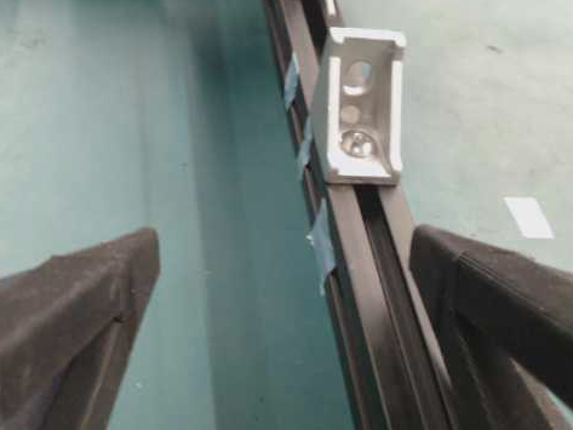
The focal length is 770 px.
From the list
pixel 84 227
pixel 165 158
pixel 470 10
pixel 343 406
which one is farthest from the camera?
pixel 470 10

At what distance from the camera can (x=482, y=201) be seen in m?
0.254

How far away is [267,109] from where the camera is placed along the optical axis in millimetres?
268

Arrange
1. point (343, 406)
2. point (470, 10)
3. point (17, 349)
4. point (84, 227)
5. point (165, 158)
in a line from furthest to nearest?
point (470, 10) > point (165, 158) > point (84, 227) > point (343, 406) > point (17, 349)

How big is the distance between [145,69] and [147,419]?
0.456ft

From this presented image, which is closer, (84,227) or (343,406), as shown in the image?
(343,406)

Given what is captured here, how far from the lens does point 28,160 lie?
0.231 m

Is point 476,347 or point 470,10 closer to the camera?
point 476,347

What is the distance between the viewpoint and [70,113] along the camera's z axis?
25.0 centimetres

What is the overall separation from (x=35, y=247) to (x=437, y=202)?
125 millimetres

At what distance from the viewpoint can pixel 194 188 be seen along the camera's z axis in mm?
234

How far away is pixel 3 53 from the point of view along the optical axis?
266 mm

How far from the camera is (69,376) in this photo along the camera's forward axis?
0.135m

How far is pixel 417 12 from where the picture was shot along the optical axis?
1.112ft

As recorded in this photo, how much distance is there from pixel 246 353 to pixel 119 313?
0.059 meters

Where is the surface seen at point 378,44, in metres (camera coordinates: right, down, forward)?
(0.023, -0.042, 0.191)

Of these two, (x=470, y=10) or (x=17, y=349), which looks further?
(x=470, y=10)

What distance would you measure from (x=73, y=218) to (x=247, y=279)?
0.173 feet

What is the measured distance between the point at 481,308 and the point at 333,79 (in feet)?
0.265

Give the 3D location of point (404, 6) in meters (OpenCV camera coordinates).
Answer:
(0.052, -0.092, 0.341)

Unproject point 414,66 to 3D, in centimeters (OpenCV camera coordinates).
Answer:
(5.1, -5.9, 30.6)

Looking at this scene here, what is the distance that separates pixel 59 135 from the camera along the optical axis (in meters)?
0.241

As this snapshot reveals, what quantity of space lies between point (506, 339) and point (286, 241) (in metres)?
0.109
